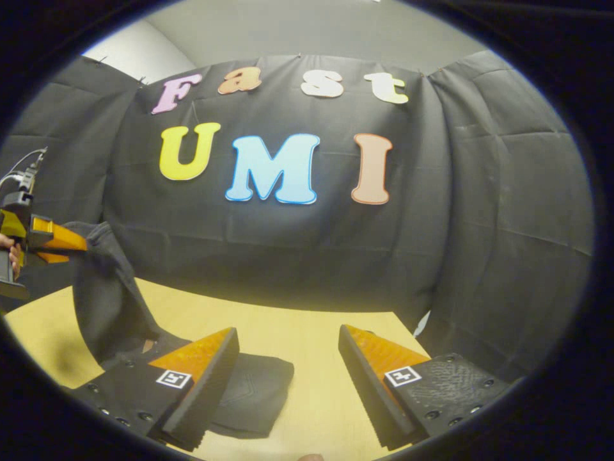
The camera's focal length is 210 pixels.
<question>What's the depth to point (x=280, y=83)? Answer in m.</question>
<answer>0.712</answer>
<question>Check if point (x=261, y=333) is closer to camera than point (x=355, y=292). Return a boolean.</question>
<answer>True</answer>
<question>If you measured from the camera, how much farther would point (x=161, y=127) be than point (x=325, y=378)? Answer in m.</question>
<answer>0.420</answer>
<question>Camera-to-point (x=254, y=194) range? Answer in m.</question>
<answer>0.728</answer>
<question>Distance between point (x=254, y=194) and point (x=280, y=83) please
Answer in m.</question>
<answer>0.628</answer>
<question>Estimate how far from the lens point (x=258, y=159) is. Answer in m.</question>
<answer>0.718</answer>
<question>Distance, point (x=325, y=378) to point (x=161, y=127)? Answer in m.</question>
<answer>1.281</answer>
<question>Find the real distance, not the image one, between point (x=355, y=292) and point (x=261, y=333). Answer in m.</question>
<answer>0.439</answer>
